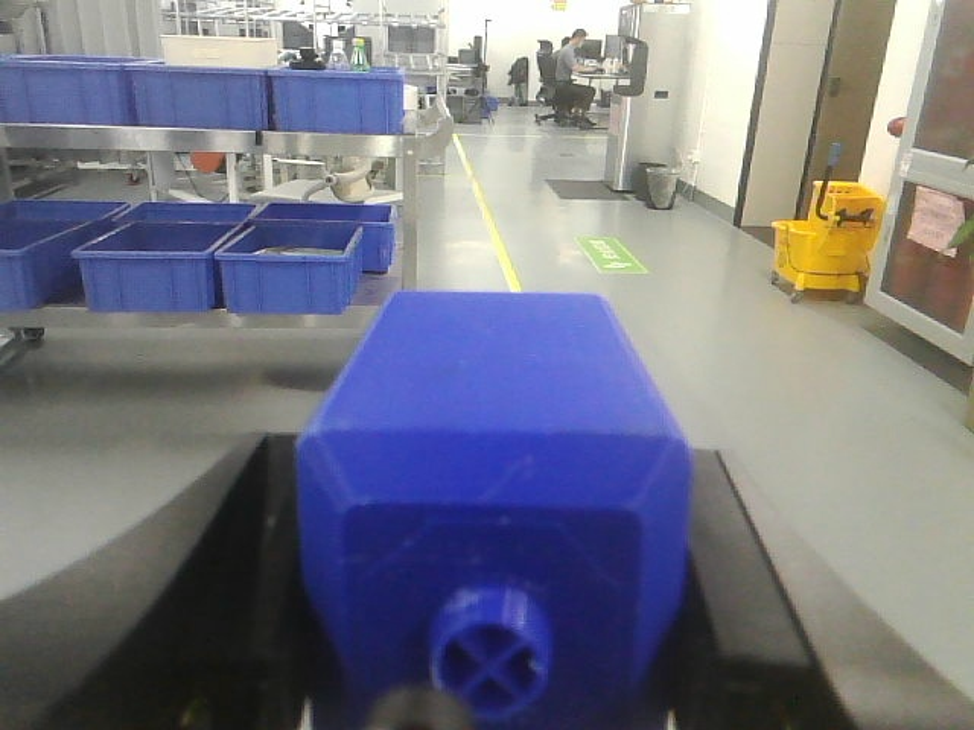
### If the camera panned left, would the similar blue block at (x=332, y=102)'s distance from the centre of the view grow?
no

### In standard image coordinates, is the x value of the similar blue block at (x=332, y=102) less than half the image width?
yes

